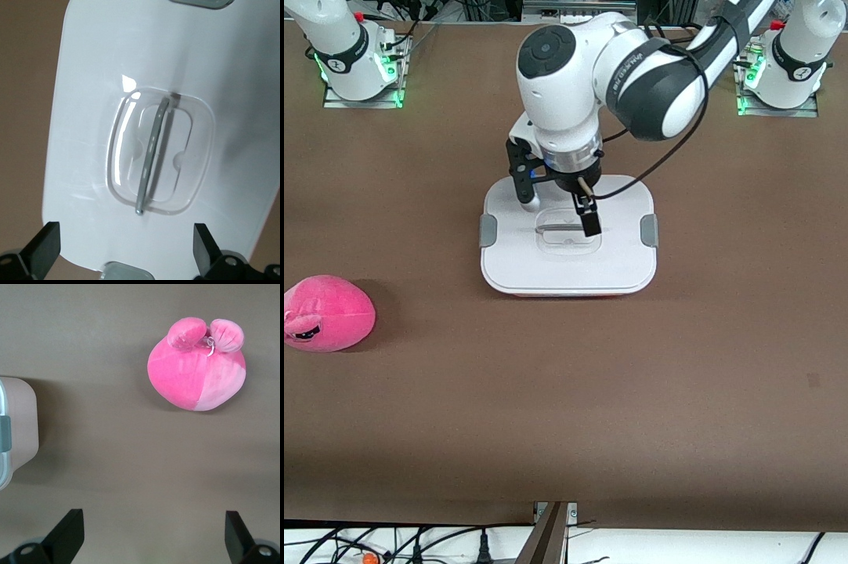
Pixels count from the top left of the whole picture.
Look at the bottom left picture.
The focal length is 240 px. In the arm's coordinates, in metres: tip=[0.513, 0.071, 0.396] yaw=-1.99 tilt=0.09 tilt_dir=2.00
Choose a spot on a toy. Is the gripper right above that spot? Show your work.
Toy: at (197, 365)
Going straight down, the gripper lands at: (177, 423)
Gap right in the picture: about 0.040 m
Gap up in the picture: about 0.117 m
Picture right, in the arm's axes = (cos(yaw), sin(yaw)) = (cos(-1.99), sin(-1.99)) = (-0.407, -0.913)
Picture up, in the arm's axes = (-sin(yaw), cos(yaw)) = (0.913, -0.407)
Move = gap right * picture right + gap up * picture up = 0.040 * (-0.407, -0.913) + 0.117 * (0.913, -0.407) = (0.091, -0.084) m
New position = tip + move = (0.513, 0.071) + (0.091, -0.084) = (0.604, -0.013) m
Length of the move = sqrt(0.091^2 + (-0.084)^2) = 0.124 m
Lined up (within 0.02 m)? 0.124 >= 0.02, so no
